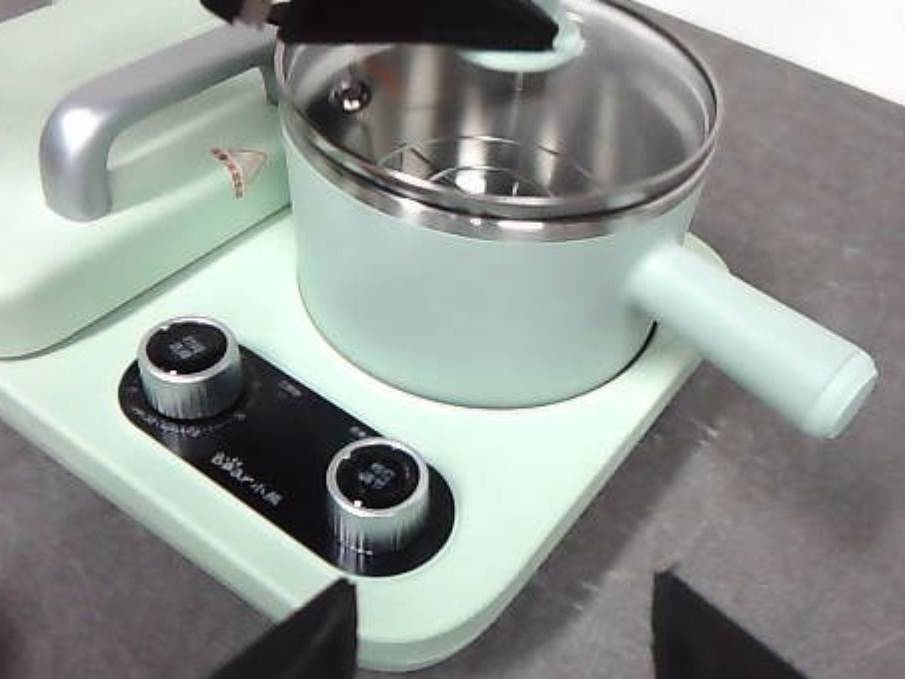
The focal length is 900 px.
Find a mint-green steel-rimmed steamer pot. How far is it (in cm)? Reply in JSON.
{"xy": [497, 203], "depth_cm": 27.2}
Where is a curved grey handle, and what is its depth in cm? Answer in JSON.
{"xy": [79, 133], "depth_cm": 31.6}
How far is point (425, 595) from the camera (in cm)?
28.2
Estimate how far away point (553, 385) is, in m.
0.334
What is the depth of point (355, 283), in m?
0.315
